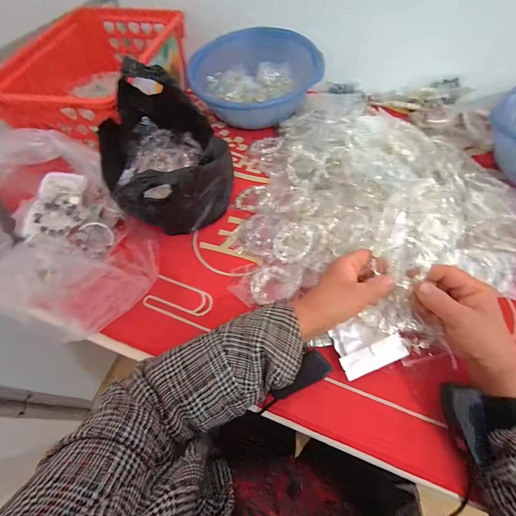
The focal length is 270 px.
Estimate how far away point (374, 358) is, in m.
0.314
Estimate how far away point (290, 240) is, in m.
0.384
